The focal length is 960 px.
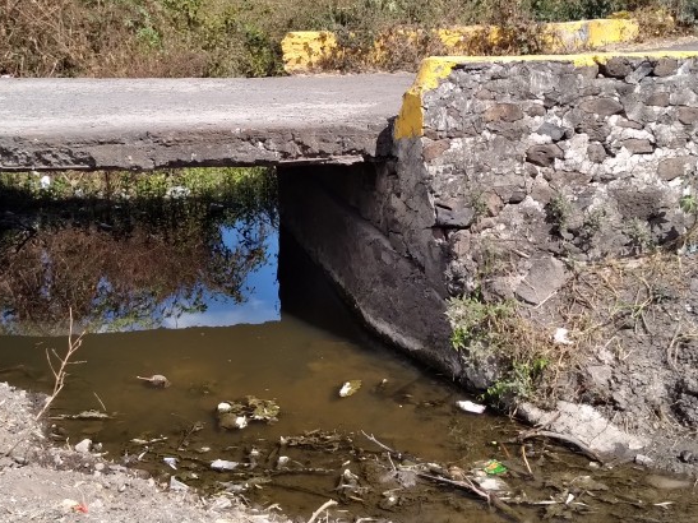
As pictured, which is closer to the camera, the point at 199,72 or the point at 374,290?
the point at 374,290

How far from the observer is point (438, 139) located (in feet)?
19.2

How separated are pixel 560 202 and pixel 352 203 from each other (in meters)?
2.03

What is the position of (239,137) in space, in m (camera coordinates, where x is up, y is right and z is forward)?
(0.82, -0.73, 6.34)

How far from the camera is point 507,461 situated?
5.06 m

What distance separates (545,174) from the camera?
19.4 ft

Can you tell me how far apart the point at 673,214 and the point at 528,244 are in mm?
933

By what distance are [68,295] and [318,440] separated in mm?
3579

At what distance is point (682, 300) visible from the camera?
556 cm

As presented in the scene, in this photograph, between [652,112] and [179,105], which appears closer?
[652,112]

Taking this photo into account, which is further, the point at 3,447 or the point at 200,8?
the point at 200,8

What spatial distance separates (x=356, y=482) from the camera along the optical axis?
484cm

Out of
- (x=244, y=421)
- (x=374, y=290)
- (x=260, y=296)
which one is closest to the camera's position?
(x=244, y=421)

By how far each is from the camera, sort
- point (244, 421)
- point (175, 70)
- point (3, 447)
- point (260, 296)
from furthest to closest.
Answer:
point (175, 70) → point (260, 296) → point (244, 421) → point (3, 447)

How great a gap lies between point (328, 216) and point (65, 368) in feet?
8.65

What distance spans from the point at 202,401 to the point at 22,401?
1.04 metres

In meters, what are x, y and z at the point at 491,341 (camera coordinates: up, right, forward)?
(-0.47, 0.84, 5.64)

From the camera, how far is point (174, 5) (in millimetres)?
12632

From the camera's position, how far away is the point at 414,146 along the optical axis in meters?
6.00

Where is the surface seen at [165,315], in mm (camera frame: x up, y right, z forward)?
(-430, -1461, 7672)

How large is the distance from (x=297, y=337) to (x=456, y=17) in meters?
5.53

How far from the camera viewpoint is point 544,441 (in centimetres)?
525

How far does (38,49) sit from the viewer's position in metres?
11.3
